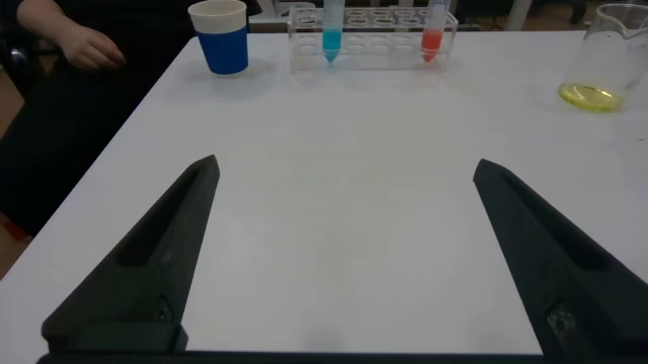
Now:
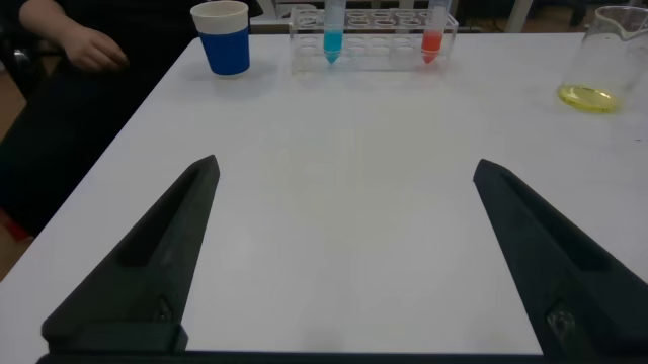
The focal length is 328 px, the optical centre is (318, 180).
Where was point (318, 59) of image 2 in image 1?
[317, 58]
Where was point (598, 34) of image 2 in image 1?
[600, 32]
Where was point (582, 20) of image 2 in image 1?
[582, 17]
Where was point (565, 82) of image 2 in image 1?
[566, 81]
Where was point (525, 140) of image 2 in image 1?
[526, 139]
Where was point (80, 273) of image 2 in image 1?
[77, 275]
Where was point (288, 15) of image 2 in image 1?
[286, 13]
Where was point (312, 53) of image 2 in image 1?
[311, 51]
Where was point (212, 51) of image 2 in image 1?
[210, 50]
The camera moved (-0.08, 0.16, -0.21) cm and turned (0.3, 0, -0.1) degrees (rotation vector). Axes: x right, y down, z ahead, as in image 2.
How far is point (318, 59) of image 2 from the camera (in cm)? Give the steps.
Same point in image 1: (317, 58)
Lens distortion: small
With the camera's turn undone = (317, 58) rotated by (-0.3, 0, 0.1) degrees = (317, 60)
Parallax in x = 317 − 318 = -1 px, too small to triangulate
Estimated depth ≈ 52.7 cm
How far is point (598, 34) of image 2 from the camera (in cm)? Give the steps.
Same point in image 1: (600, 32)
Lens distortion: small
With the camera's turn undone = (600, 32) rotated by (-0.3, 0, 0.1) degrees = (600, 35)
Parallax in x = 600 − 598 = 2 px, too small to triangulate
Estimated depth ≈ 37.5 cm
